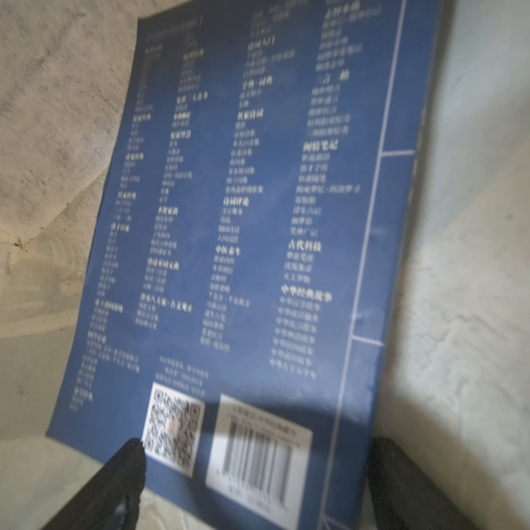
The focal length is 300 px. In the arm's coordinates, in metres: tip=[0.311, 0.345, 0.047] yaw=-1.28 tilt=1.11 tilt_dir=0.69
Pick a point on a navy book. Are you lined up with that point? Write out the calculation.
Navy book: pixel (235, 206)
Going straight down, the gripper lands at: (267, 445)
Gap right in the picture: about 0.004 m
Gap up in the picture: about 0.075 m
Picture right, in the arm's axes = (cos(yaw), sin(yaw)) = (cos(-1.28), sin(-1.28)) = (0.287, -0.958)
Picture up, in the arm's axes = (-sin(yaw), cos(yaw)) = (0.958, 0.287)
Move = gap right * picture right + gap up * picture up = 0.004 * (0.287, -0.958) + 0.075 * (0.958, 0.287) = (0.073, 0.018) m
Goal = tip + move = (0.311, 0.345) + (0.073, 0.018) = (0.384, 0.363) m
Length of the move = sqrt(0.073^2 + 0.018^2) = 0.075 m
Lined up (within 0.02 m)? 0.075 >= 0.02, so no
